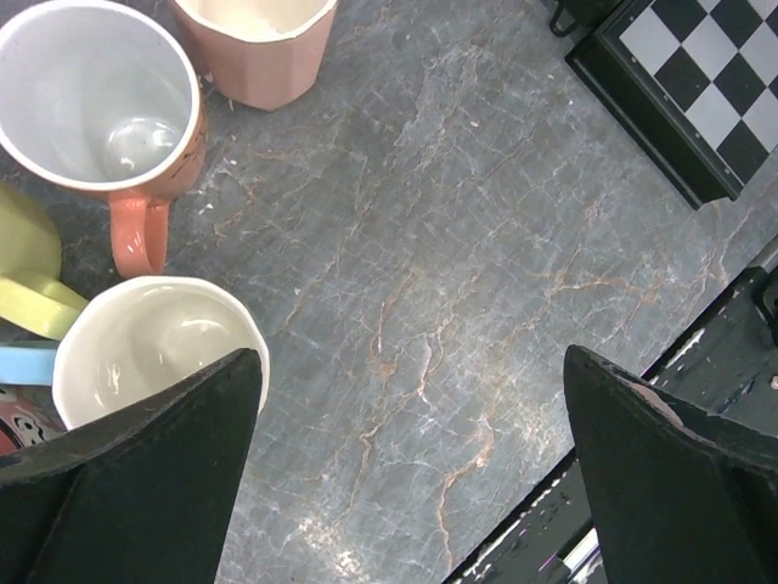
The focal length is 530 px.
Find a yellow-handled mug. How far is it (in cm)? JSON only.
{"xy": [1, 234], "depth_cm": 20.9}
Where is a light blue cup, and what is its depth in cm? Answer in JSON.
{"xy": [16, 364], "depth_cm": 20.9}
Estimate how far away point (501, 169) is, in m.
0.374
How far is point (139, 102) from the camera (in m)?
0.297
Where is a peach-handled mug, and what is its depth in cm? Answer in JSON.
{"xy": [88, 78], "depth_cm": 25.1}
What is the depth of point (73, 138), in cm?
26.6
